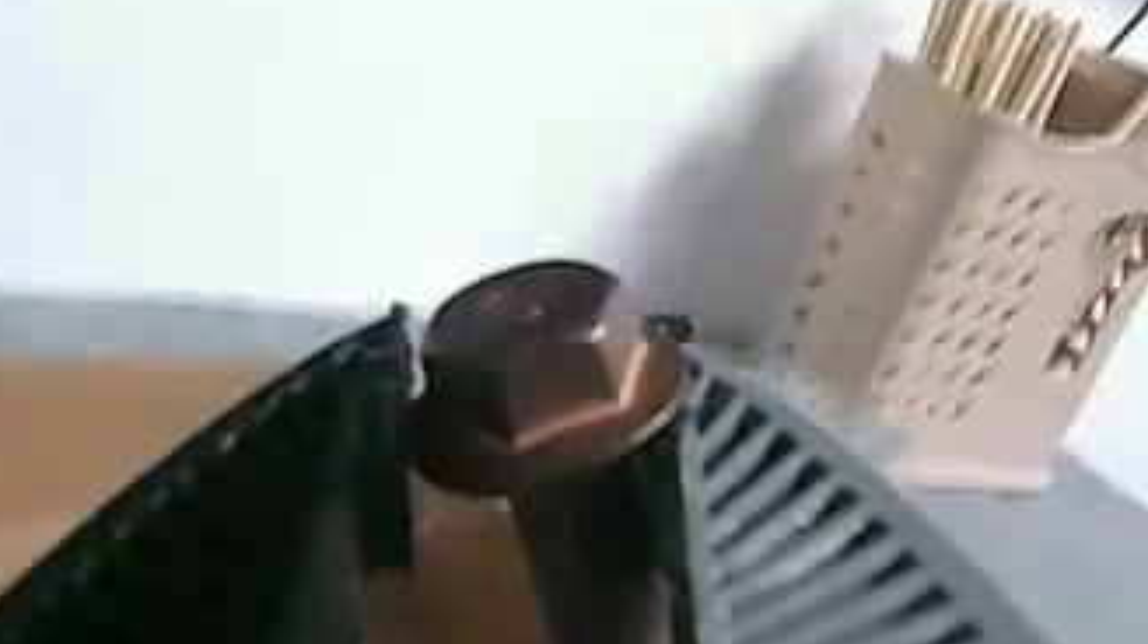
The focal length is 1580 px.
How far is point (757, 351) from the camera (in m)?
0.725
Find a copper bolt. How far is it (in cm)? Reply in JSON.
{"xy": [551, 372], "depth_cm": 10.9}
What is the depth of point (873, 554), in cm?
9.7
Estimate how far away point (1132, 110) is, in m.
0.618
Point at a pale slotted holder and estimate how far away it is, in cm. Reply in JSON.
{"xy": [992, 260], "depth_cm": 60.6}
